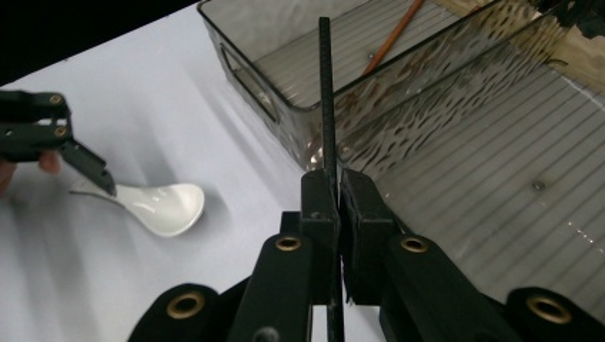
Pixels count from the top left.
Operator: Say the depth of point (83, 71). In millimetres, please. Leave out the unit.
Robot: 345
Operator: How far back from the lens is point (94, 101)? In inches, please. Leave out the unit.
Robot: 12.5
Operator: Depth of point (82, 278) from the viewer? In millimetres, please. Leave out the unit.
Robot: 222
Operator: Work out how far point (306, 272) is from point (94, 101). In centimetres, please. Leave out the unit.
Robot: 34.8
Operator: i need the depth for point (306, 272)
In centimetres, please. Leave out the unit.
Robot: 6.0
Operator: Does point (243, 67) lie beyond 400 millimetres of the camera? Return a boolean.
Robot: false
